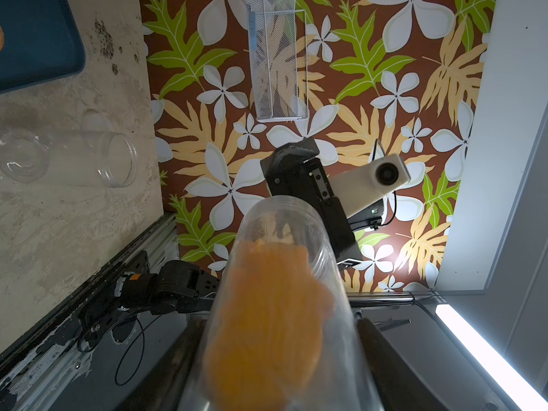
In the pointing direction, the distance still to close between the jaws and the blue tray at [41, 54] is 285 mm.
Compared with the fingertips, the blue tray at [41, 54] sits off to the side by 309 mm to the left.
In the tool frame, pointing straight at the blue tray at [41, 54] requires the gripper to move up.
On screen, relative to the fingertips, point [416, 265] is higher.
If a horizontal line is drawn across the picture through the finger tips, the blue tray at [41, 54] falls above it.
